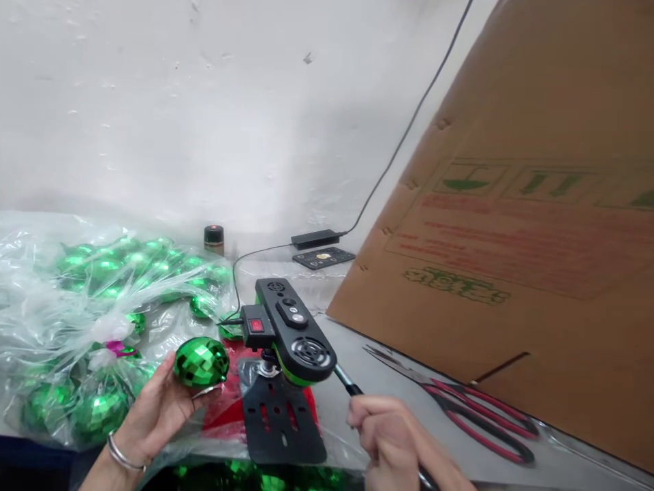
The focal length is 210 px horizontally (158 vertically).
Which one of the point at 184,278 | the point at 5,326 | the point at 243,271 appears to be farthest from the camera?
the point at 243,271

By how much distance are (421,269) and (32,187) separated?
1.01 m

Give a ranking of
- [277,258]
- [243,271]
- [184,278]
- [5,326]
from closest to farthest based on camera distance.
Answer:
[5,326] < [184,278] < [243,271] < [277,258]

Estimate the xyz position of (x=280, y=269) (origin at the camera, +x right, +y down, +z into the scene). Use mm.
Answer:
(-104, 80, 539)

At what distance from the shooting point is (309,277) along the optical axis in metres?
0.55

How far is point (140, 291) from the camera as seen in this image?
0.30 m

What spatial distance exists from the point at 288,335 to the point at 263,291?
0.278 ft

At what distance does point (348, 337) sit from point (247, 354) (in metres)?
0.24

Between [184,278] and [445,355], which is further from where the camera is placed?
[445,355]

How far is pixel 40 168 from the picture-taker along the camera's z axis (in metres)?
0.31

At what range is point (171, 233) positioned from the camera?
61.3 cm

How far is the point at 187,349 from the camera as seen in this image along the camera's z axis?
0.761 ft

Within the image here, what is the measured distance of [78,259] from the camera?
264 millimetres

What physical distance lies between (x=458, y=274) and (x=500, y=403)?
0.30m

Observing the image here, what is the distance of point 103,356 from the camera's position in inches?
7.39

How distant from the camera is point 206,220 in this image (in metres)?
0.65

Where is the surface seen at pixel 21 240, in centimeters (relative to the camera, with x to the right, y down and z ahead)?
(-47.3, -1.2, 16.7)

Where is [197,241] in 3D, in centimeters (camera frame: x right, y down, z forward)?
(-43.4, -2.1, 68.2)

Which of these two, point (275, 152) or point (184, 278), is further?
point (275, 152)

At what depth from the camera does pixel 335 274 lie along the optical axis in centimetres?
59.5

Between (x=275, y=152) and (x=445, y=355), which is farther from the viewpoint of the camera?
(x=275, y=152)

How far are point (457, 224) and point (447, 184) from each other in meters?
0.08

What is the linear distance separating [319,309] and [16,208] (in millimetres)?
1020
